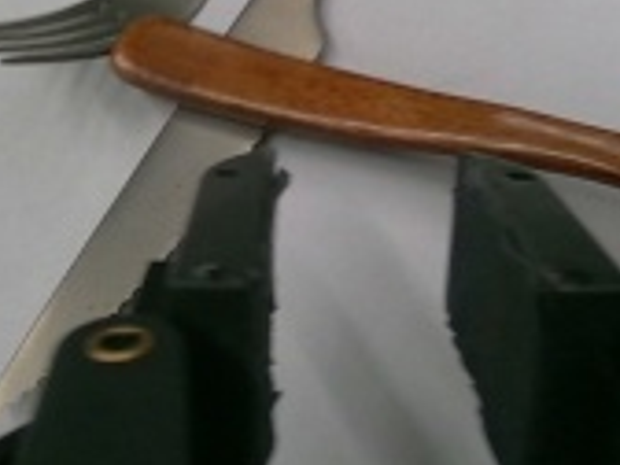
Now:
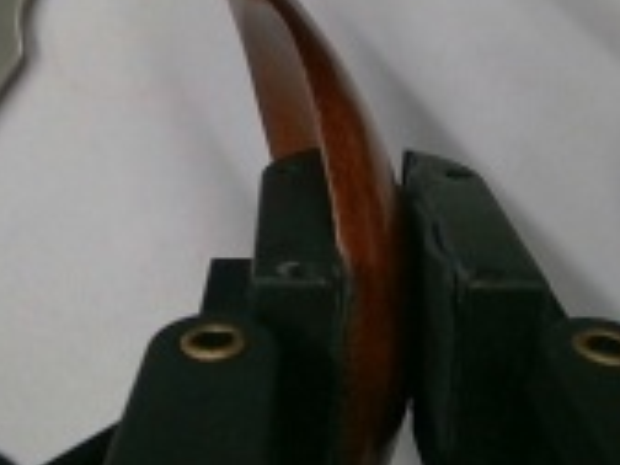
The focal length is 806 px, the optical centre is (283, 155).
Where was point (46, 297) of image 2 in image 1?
[391, 272]
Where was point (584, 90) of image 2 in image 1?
out of view
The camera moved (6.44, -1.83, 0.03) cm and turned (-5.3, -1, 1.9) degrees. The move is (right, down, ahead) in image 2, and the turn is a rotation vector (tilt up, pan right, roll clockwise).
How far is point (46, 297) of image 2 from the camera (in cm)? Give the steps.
In image 1: (391, 272)
Lens distortion: small
Corrected for the turn = (391, 272) rotated by (5.3, 1, -1.9) degrees = (407, 193)
Shift in x = 407 - 46 = 361 px
Pixels from centre = 407 - 283 = 124 px
Depth = (focal length * move right - pixels from centre * move ahead) / shift = (806 * 6.44 - 124 * 0.03) / 361 = (5190.64 - 3.72) / 361 = 5186.92 / 361 = 14.4 cm
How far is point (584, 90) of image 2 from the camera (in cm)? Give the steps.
In image 1: out of view, so can't triangulate
Depth ~ 14.4 cm
